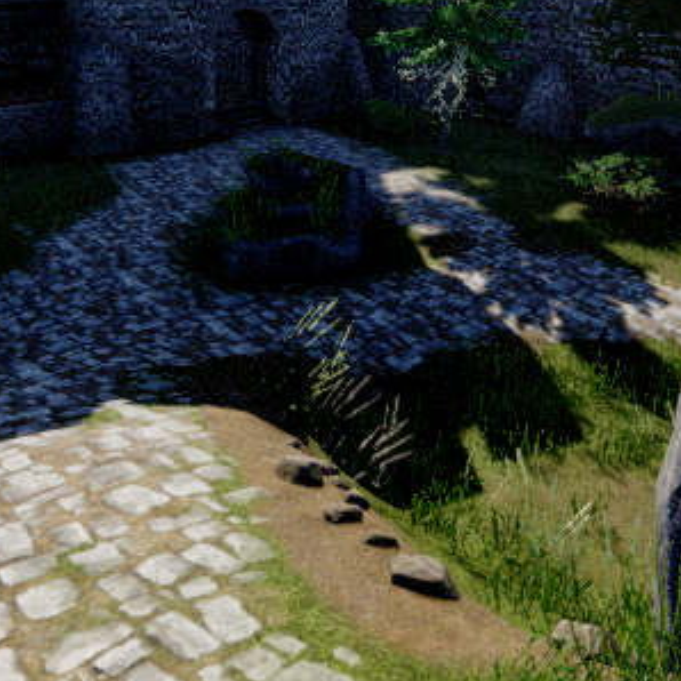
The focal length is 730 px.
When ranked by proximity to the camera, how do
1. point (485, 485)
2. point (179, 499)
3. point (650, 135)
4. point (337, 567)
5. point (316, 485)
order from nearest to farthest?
point (337, 567), point (179, 499), point (316, 485), point (485, 485), point (650, 135)

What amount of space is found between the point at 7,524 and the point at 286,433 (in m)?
3.40

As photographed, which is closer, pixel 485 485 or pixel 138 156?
pixel 485 485

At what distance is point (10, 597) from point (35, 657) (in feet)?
1.90

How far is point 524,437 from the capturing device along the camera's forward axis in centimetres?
962

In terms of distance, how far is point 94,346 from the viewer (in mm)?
10141

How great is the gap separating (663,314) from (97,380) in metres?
9.61

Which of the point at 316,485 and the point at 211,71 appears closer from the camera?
the point at 316,485

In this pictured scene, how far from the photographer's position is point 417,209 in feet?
56.9

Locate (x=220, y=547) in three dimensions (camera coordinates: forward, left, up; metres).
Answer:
(4.10, 0.64, -1.06)

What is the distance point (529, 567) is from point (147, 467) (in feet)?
12.6

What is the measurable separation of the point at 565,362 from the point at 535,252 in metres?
4.19

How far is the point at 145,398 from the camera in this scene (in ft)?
24.9

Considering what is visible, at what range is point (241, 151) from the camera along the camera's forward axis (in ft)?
71.7

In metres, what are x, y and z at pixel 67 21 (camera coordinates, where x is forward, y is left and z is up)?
(22.50, 8.93, 10.42)

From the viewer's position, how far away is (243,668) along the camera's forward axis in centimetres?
307

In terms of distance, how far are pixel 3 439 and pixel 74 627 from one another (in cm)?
334

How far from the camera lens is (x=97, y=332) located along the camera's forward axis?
1080 centimetres

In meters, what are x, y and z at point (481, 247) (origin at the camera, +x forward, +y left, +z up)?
(15.24, -2.95, 2.01)

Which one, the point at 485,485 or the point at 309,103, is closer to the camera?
the point at 485,485

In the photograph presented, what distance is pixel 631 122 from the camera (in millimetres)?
18826

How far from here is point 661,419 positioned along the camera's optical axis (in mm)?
10309

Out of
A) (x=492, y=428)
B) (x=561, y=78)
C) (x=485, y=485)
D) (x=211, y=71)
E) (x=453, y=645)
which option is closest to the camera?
(x=453, y=645)
